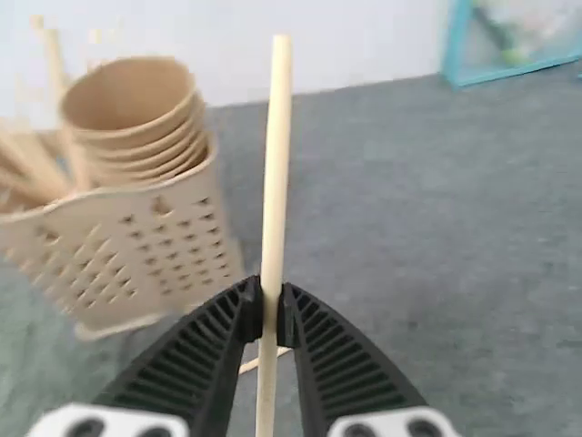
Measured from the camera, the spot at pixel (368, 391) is 0.09 meters away.
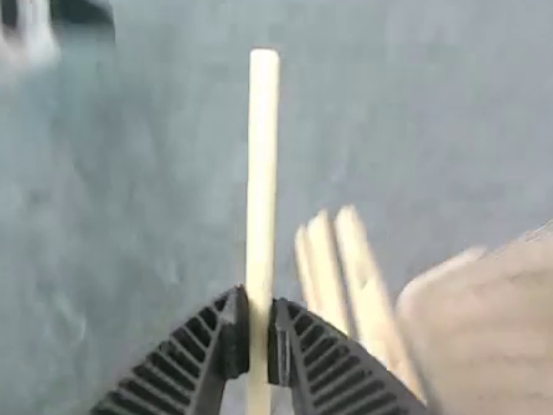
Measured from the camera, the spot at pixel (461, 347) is 0.25 meters away.
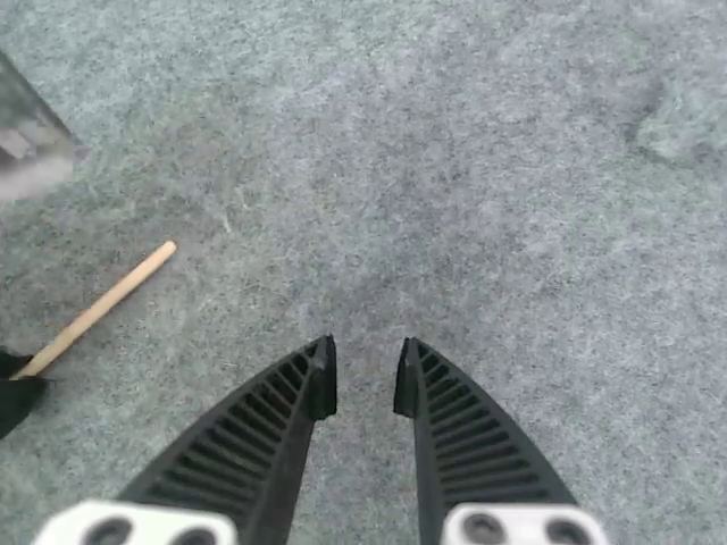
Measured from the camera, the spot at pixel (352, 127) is 0.22 meters away.
